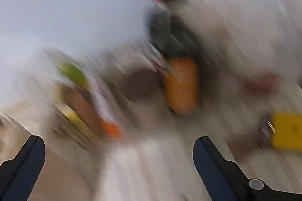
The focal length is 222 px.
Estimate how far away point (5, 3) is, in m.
0.299
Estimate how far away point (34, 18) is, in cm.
33.2
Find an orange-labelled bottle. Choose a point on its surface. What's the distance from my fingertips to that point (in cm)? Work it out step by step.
Where the fingertips would meet: pixel (121, 140), depth ≈ 12.9 cm
Orange-labelled bottle: pixel (179, 84), depth ≈ 30.8 cm
Ahead = object depth - fingertip depth = 30.8 - 12.9 = 17.9 cm
Right of the fingertips ≈ 8.5 cm
Down from the fingertips ≈ -3.0 cm
Distance = sqrt(ahead^2 + right^2 + down^2) = sqrt(17.9^2 + 8.5^2 + (-3.0)^2) = 20.0 cm
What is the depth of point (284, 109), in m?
0.338
